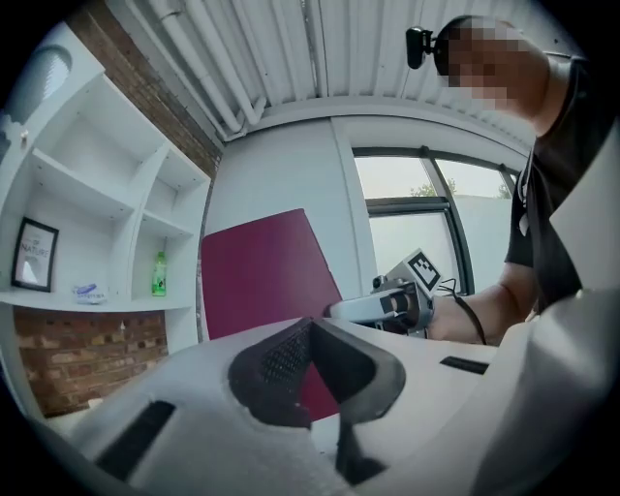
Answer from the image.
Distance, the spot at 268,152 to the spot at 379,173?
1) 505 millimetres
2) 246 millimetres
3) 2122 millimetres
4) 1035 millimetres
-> 4
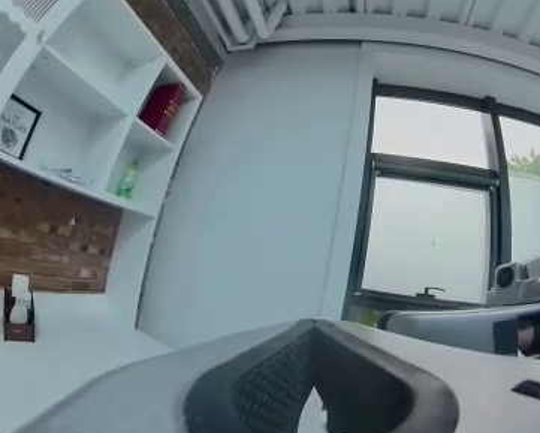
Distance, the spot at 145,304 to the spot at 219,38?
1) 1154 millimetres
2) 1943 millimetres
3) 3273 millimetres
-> 2
